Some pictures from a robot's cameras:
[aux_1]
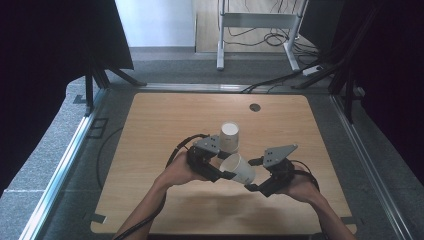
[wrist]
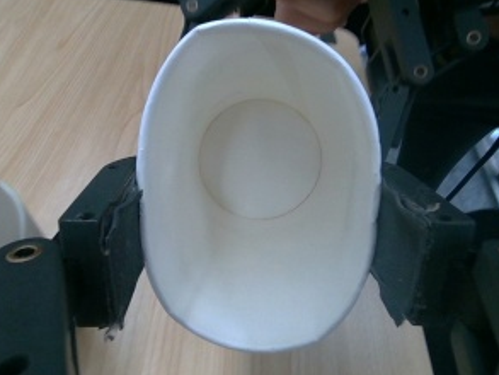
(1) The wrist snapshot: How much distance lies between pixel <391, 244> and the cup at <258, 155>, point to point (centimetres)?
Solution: 5.7 cm
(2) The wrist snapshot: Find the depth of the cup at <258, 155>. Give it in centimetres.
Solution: 13.0 cm
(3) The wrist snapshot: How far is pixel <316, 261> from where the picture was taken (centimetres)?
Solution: 10.7 cm
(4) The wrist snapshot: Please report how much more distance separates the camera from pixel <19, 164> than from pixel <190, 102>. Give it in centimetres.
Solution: 17.7 cm
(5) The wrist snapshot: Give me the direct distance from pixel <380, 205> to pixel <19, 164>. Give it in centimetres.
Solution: 28.7 cm
